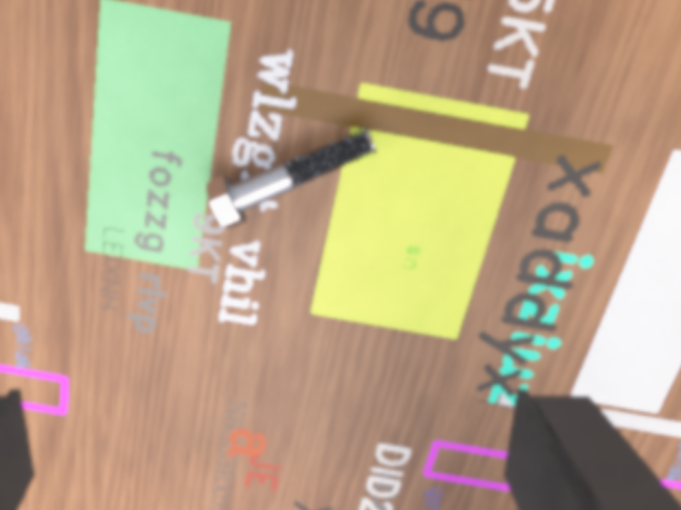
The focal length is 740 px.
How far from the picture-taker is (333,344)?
223mm

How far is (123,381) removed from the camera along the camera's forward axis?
226 millimetres

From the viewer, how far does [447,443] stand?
238 mm

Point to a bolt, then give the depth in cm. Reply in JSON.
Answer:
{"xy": [283, 178], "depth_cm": 19.1}

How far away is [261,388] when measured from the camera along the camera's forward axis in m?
0.228

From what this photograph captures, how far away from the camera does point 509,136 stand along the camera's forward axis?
199mm

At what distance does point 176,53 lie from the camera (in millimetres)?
187
